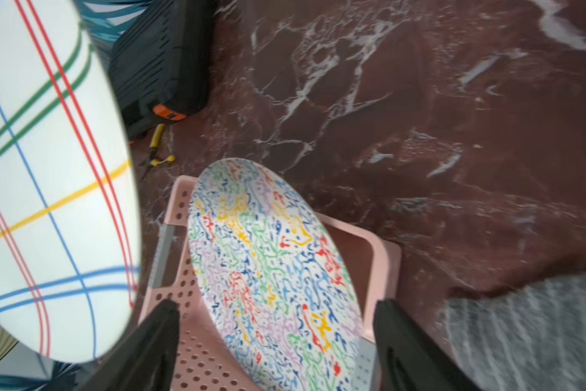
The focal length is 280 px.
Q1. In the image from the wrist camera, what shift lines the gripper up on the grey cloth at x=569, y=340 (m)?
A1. Jog 0.171 m to the right and 0.074 m down.

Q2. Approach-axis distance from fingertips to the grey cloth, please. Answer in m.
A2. Roughly 0.038 m.

